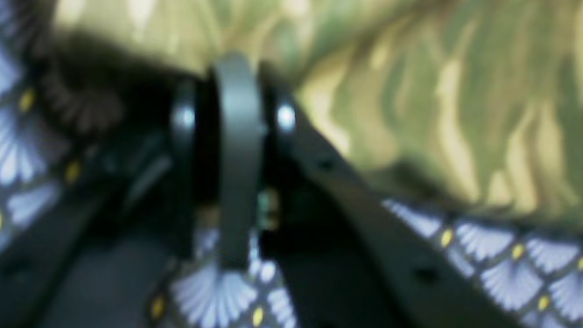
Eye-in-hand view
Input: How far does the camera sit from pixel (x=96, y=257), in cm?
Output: 7.0 cm.
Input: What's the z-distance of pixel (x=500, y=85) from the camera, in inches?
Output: 8.4 in.
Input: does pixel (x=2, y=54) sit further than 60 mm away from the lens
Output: Yep.
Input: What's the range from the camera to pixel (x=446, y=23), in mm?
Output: 193 mm.
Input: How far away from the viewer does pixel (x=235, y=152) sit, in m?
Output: 0.095 m.
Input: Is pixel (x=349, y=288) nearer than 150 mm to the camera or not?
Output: Yep.
